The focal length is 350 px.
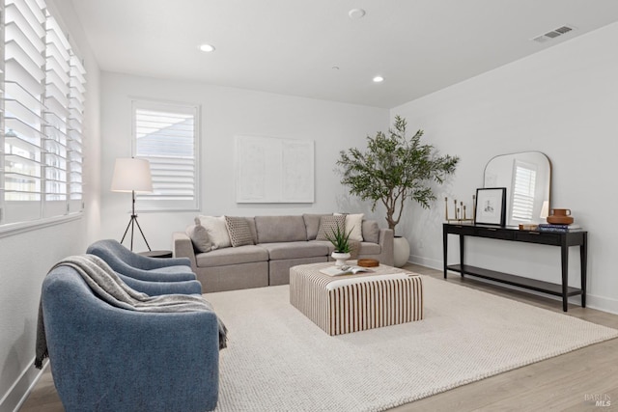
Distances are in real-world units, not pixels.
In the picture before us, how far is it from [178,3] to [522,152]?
3.95 m

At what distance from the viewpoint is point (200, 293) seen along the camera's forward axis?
7.91ft

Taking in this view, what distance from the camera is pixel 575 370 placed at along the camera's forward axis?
7.12 ft

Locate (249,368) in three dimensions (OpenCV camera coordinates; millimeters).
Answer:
(-374, 1020, 2195)

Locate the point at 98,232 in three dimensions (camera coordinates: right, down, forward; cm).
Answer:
(-258, 32, 426)

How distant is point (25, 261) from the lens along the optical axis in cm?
188

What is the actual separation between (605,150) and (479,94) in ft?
5.59

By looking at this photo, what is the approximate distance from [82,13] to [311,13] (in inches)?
80.2

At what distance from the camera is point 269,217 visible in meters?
5.01

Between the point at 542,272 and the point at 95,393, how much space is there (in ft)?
14.1

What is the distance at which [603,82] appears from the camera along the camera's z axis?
3.38 meters

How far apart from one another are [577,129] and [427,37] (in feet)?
5.97

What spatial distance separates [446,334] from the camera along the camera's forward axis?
2.71m

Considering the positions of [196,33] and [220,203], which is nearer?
[196,33]

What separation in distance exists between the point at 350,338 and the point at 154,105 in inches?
155

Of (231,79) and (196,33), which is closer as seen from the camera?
(196,33)

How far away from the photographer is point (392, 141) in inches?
210

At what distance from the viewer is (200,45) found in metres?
3.71

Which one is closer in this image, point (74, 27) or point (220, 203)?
point (74, 27)

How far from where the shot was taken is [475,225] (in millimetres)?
4355

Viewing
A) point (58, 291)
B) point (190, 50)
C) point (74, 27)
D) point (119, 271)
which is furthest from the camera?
point (190, 50)

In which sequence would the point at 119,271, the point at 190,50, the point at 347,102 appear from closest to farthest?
the point at 119,271 → the point at 190,50 → the point at 347,102

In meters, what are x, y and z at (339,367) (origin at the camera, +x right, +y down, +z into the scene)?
(0.19, 1.01, 2.19)
